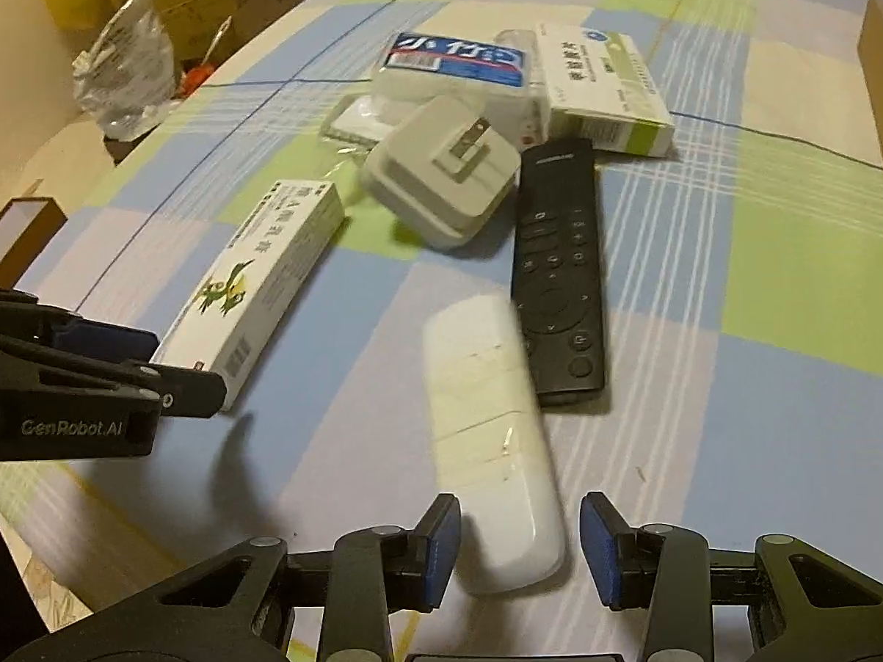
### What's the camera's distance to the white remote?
about 16.8 centimeters

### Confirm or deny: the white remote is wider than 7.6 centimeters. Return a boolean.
false

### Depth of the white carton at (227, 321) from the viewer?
about 21.4 centimeters

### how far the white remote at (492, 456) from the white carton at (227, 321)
about 13.4 centimeters

